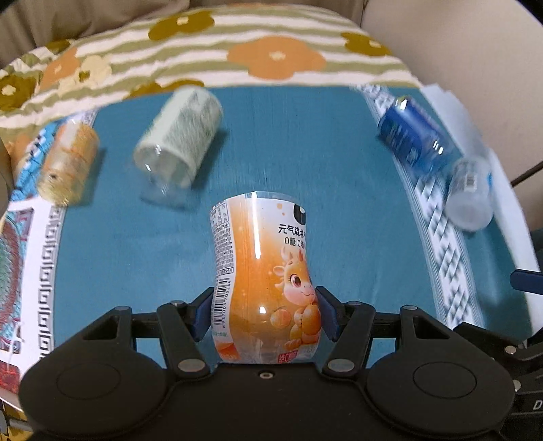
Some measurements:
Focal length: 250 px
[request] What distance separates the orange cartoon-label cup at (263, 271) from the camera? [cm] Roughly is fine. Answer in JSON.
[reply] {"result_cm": 12}
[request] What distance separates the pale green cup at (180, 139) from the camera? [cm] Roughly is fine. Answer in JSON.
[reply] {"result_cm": 19}
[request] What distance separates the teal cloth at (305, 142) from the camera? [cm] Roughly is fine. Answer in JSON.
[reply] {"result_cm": 27}
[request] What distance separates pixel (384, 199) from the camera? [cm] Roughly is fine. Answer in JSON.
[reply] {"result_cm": 25}
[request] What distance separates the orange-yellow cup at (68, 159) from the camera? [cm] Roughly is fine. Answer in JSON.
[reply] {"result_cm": 19}
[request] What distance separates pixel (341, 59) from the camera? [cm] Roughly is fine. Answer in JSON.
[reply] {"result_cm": 63}
